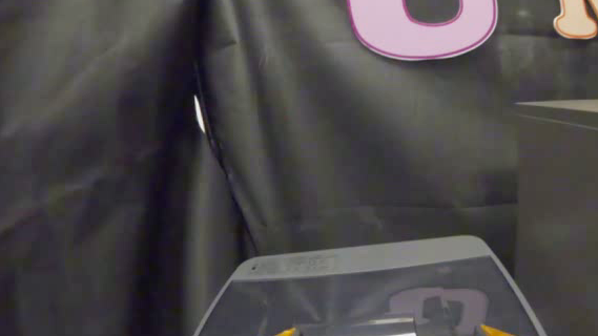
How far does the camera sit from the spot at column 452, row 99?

Depth: 54.1 centimeters.

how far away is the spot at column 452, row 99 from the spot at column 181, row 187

Somewhere around 47.5 centimeters.

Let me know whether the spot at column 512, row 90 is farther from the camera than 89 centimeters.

No

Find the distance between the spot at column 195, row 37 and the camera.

The spot at column 195, row 37 sits about 54.8 centimeters away.

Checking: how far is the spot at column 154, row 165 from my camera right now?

Close to 44.7 centimeters.

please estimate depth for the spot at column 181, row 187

The depth is 51.8 centimeters.

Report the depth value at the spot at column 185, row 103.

54.4 centimeters from the camera.

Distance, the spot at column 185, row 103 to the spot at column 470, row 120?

Around 48.5 centimeters.

